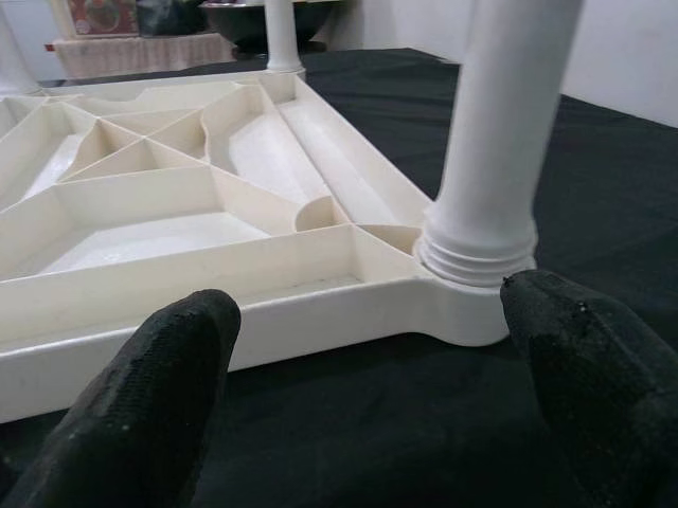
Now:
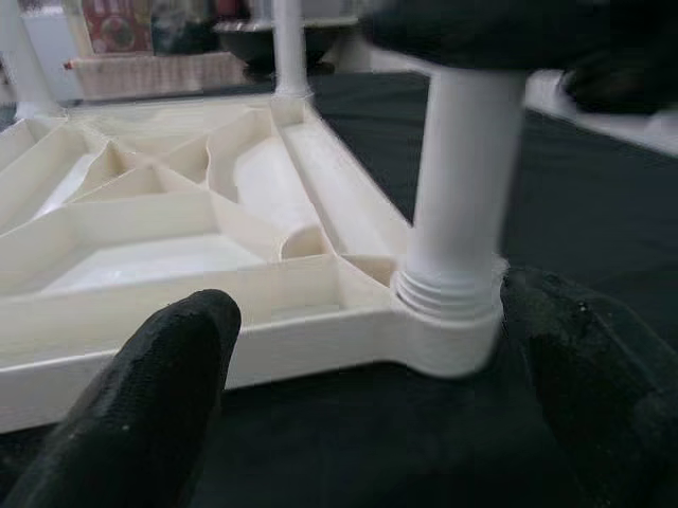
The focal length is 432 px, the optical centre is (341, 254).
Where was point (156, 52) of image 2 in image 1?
[141, 32]
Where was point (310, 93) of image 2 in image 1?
[303, 69]
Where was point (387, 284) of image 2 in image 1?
[410, 252]
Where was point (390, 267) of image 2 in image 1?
[412, 235]
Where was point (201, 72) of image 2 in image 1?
[189, 53]
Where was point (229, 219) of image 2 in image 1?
[231, 195]
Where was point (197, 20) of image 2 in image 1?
[184, 0]
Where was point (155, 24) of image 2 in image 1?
[139, 4]
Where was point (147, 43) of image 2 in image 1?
[132, 24]
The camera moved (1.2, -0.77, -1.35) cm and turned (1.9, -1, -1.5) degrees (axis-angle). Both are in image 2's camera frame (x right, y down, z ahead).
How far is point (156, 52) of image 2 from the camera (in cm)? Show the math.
Match in image 1: (141, 32)
Lens distortion: small
Without the rotation = (141, 32) rotated by (-1.9, 1, 1.5) degrees = (159, 47)
Disparity in y = 47 - 52 = -5 px, too small to triangulate
Estimated depth ≈ 119.1 cm
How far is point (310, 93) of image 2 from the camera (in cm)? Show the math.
Match in image 1: (303, 69)
Lens distortion: small
Without the rotation = (303, 69) rotated by (-1.9, 1, 1.5) degrees = (316, 85)
Disparity in y = 85 - 93 = -8 px, too small to triangulate
Estimated depth ≈ 59.2 cm
